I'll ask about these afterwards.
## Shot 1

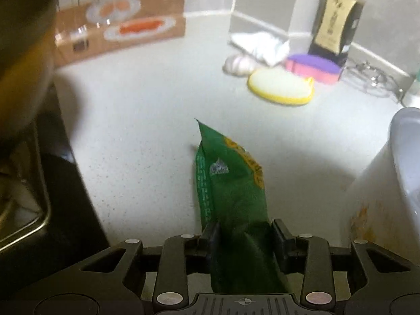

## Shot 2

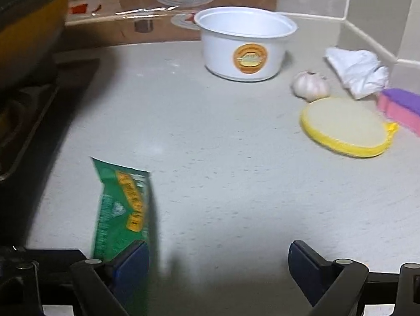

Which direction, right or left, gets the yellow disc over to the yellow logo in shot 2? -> Left.
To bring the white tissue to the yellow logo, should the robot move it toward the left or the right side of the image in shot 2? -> Left.
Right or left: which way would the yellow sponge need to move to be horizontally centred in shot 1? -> Left.
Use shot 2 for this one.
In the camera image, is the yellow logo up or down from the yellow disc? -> Up.
